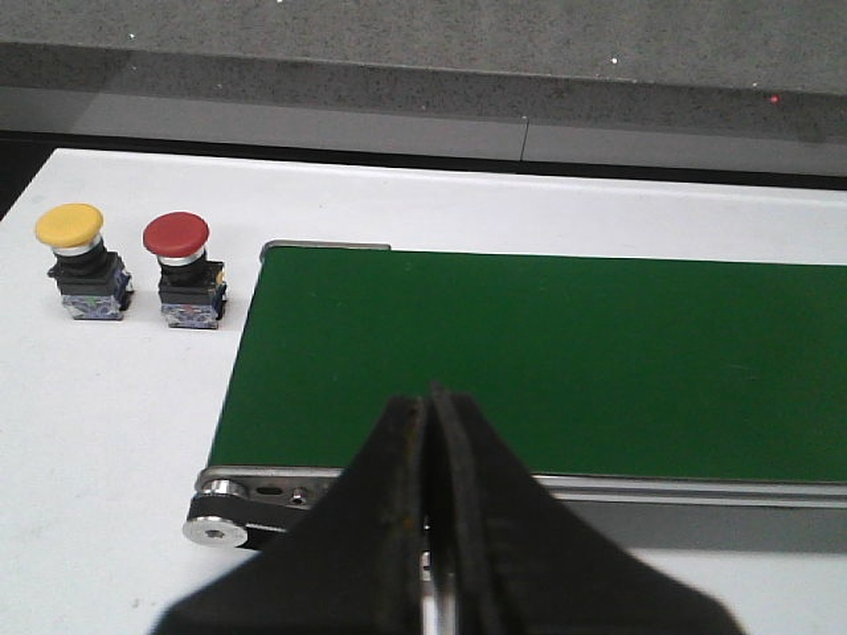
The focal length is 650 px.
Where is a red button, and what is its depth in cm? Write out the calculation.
Position in the image: (178, 234)
Edges: (143, 234), (208, 234)
Apparent size = 208 − 143 = 65 px
Real size ≈ 3.8 cm
Depth = focal length × real size / apparent size = 650 × 3.8 / 65 = 38.0 cm
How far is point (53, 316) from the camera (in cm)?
44.6
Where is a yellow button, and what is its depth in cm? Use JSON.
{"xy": [69, 225], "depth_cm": 39.9}
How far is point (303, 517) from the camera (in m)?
0.078
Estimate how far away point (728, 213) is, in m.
0.555
